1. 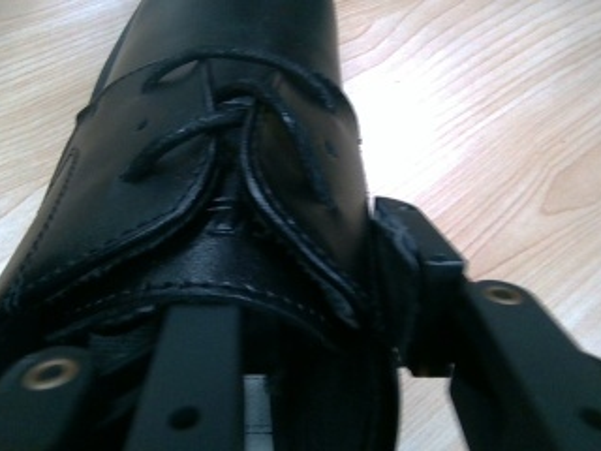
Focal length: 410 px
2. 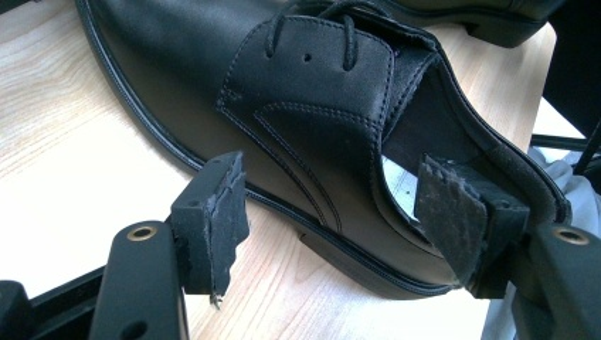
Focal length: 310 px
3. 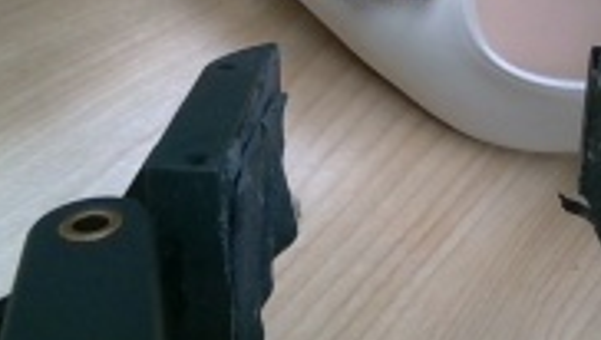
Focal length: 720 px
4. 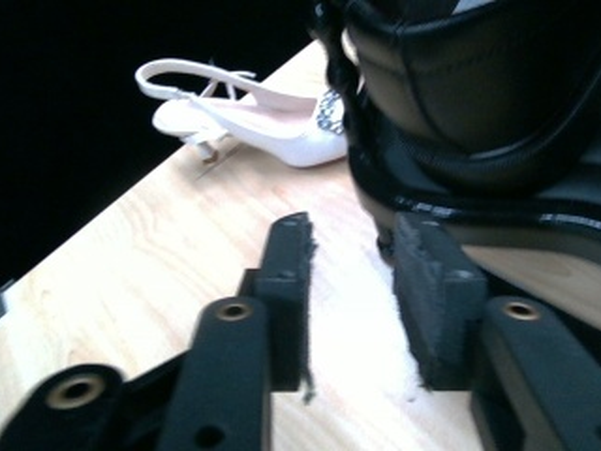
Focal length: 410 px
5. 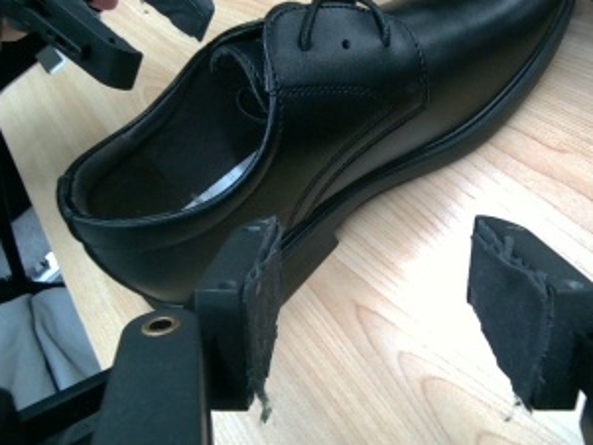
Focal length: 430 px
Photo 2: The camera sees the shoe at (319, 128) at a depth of 12 cm.
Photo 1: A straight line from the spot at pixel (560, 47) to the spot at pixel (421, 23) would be 9 cm long.
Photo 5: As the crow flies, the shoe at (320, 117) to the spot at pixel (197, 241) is 7 cm.
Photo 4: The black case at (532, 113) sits 13 cm from the camera.
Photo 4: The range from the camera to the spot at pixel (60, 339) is 37 cm.
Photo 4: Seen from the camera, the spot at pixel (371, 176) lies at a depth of 20 cm.
